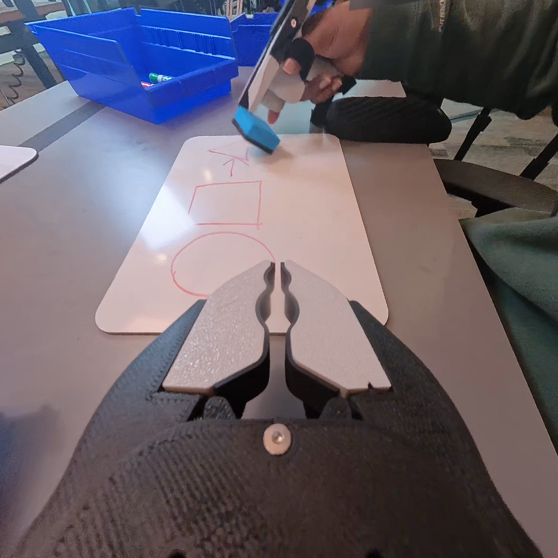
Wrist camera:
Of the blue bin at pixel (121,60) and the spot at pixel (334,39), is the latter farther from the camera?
Nope
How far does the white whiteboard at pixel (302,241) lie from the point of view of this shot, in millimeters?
229 millimeters
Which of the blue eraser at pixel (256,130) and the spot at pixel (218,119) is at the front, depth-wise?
The blue eraser at pixel (256,130)
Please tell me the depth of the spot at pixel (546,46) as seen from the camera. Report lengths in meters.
0.261 meters
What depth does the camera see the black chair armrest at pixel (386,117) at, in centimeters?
34.5 centimeters
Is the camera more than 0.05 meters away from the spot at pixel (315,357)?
Yep
